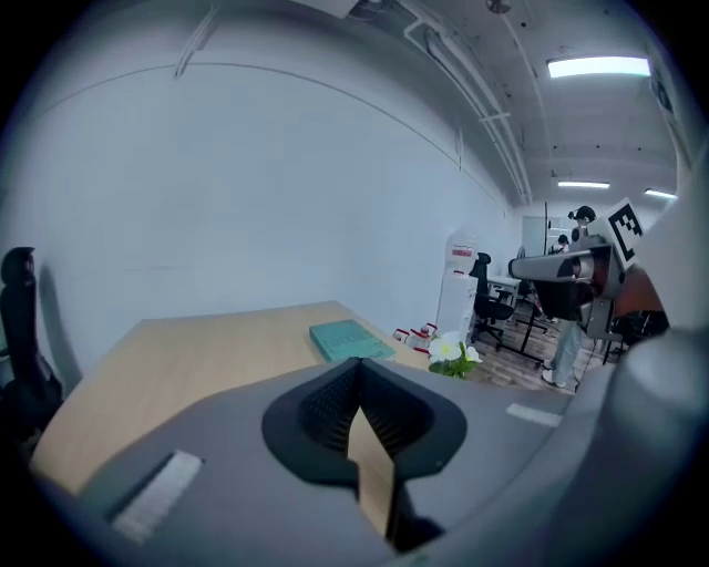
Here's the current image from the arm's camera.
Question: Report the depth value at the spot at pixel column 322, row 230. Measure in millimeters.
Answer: Approximately 865 mm.

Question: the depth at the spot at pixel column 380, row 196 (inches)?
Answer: It's 40.4 in away.

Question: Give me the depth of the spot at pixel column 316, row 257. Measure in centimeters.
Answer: Depth: 87.0 cm.

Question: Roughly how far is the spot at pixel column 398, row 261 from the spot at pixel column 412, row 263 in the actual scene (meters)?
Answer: Somewhere around 0.169 m.

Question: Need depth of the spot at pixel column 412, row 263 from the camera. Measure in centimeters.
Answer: 130.2 cm.

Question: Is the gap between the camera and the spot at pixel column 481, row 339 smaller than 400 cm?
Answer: yes

